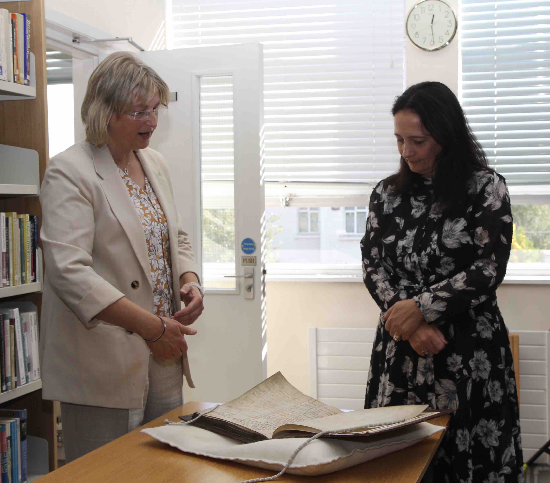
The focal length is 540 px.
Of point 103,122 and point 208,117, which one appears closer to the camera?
point 103,122

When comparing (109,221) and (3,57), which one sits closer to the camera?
(109,221)

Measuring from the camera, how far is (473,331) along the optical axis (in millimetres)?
1420

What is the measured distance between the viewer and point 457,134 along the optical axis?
154cm

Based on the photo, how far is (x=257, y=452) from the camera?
0.90 metres

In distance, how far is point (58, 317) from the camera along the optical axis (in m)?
1.37

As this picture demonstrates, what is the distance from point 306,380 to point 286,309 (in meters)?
0.41

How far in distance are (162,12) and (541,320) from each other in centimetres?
274

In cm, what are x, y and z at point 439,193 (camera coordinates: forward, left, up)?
(153, -46, 14)

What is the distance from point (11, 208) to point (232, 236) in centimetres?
118

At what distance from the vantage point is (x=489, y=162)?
2.99m

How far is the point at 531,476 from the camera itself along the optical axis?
2820mm

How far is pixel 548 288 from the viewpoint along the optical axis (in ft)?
9.31

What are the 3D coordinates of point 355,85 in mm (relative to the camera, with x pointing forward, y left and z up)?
(3040, -448, 871)

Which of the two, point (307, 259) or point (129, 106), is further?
point (307, 259)

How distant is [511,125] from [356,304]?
1.27 m

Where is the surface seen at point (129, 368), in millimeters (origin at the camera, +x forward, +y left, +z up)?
(1332, 356, -309)

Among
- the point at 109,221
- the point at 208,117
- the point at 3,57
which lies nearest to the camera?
the point at 109,221

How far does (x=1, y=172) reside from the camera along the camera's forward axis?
1688 millimetres

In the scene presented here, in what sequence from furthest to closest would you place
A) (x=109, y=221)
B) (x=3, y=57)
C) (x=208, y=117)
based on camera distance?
1. (x=208, y=117)
2. (x=3, y=57)
3. (x=109, y=221)

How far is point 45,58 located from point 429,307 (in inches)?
54.3

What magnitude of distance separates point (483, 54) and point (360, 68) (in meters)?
0.65

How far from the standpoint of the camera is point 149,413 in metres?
1.42
